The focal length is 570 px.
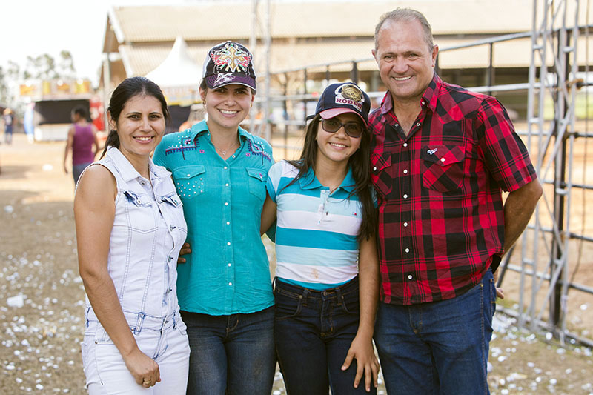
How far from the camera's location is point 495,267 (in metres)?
2.44

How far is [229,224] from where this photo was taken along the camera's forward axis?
2.41 metres

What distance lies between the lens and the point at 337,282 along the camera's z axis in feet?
7.85

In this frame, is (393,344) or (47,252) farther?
(47,252)

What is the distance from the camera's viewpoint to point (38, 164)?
21.1 meters

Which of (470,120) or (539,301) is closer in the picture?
(470,120)

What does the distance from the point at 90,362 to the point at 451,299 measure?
55.1 inches

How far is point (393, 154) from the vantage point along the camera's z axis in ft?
7.79

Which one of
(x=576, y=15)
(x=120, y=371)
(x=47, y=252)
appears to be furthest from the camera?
(x=47, y=252)

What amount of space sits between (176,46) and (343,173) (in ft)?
40.1

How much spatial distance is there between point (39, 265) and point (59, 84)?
107 ft

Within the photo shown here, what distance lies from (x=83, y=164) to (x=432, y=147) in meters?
8.27

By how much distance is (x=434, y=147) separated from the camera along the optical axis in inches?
90.1

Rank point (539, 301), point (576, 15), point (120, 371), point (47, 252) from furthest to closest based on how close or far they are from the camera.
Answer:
point (47, 252) > point (539, 301) > point (576, 15) > point (120, 371)

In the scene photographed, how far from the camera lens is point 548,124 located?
24578 mm

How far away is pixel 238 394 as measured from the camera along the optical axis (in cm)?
244

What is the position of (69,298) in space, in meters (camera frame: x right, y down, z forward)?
(-2.46, 1.09, 6.16)

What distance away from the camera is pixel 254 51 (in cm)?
1448

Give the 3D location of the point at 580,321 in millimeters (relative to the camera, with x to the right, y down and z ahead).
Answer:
(2631, 1149, 5270)

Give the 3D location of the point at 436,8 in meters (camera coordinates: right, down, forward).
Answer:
(8.43, -11.34, 34.06)

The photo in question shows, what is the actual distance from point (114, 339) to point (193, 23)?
33.3 m

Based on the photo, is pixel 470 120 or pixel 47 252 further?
pixel 47 252

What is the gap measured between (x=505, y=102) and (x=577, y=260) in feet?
95.1
